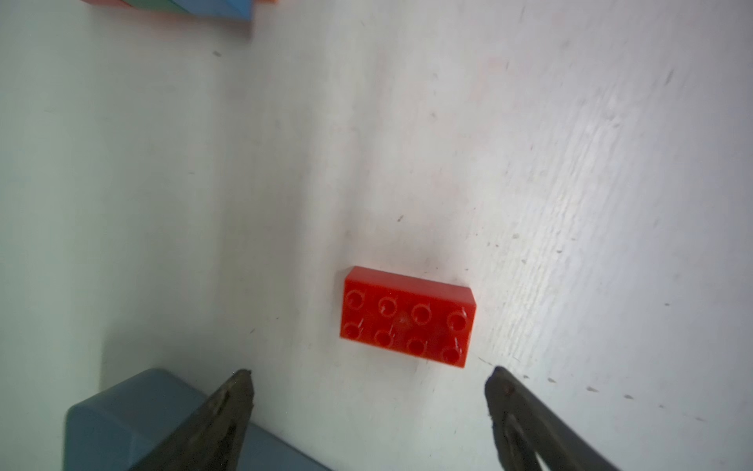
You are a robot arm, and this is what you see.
[request] Estimate how far from the lens the loose red brick near column 408, row 316 is. Report lengths in cm. Digits only.
[reply] 12.7
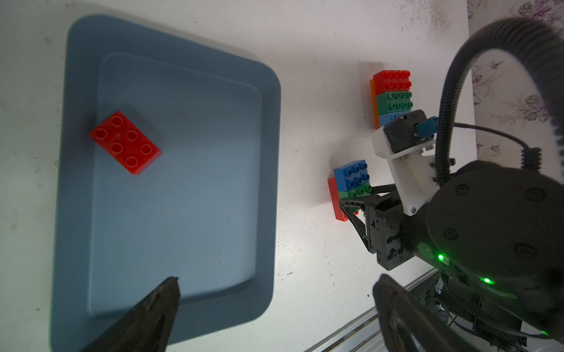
[request] Estimate how far from the lens the red base brick near column 333, row 198 is. Report lengths in cm. Digits only.
[reply] 31.2
